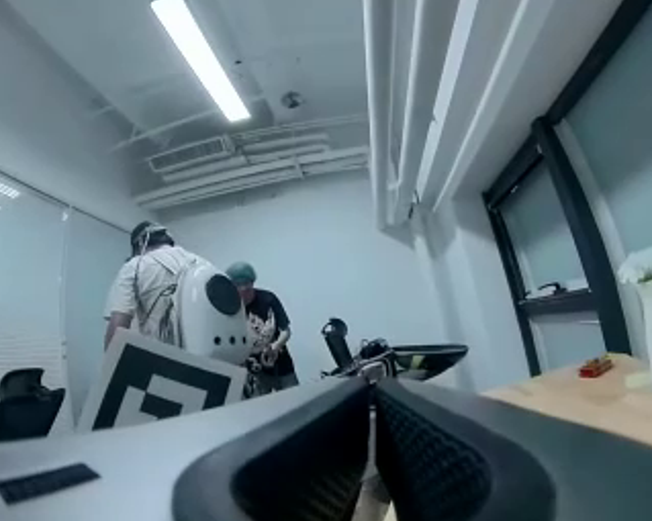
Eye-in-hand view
the surface at (442, 262) z-depth (centimeters): 266
camera-nearest of the surface at (366, 258) and the surface at (483, 97): surface at (483, 97)
the surface at (144, 74) camera range (centimeters): 234
the surface at (350, 231) z-depth (centimeters): 325
the surface at (379, 201) depth (centimeters): 251
range to the surface at (358, 289) (centimeters): 311
